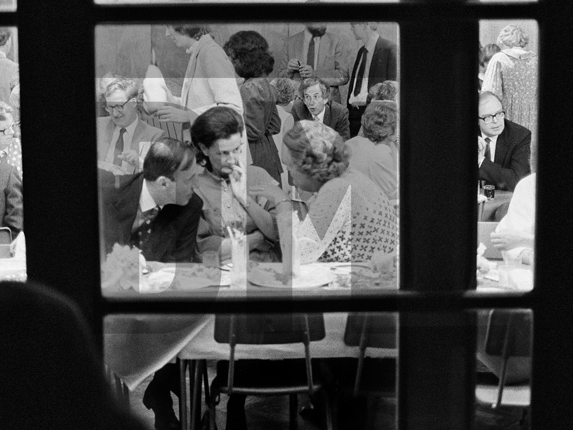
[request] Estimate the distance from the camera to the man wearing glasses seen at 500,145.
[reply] approx. 4.60 m
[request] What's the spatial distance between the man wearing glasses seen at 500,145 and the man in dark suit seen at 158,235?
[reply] approx. 1.44 m
